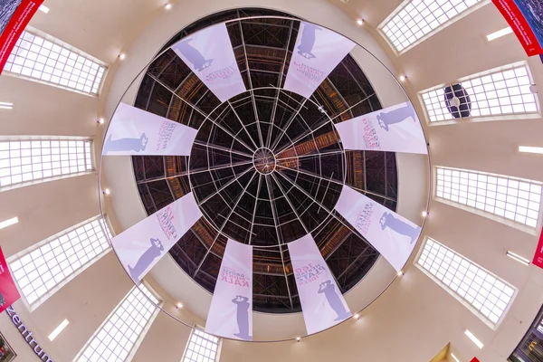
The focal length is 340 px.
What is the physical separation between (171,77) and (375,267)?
17.8 meters

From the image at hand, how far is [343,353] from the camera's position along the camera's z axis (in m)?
20.8

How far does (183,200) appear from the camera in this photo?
61.3 ft

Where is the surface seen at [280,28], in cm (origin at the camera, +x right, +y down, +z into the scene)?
(54, -954, 2114)

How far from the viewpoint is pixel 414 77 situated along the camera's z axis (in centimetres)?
1725

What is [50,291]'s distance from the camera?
53.3 feet

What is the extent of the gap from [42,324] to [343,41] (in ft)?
62.9

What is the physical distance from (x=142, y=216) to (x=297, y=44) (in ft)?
45.2

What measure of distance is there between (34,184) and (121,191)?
4805mm

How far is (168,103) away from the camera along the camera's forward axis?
2212cm

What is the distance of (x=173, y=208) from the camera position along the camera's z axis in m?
18.2

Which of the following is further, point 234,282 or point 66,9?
point 234,282

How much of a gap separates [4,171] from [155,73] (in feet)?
31.8

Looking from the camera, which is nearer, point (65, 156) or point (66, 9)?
point (66, 9)

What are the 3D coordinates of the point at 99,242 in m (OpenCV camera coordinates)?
(-9.63, 3.46, 18.88)

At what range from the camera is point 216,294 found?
18.1 m

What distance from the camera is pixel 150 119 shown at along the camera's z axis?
1650 cm

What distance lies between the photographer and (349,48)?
15.4 m

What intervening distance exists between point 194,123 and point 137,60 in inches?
260

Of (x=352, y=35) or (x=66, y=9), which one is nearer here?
(x=66, y=9)

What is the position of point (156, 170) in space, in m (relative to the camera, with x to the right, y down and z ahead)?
(-7.79, -0.70, 22.81)
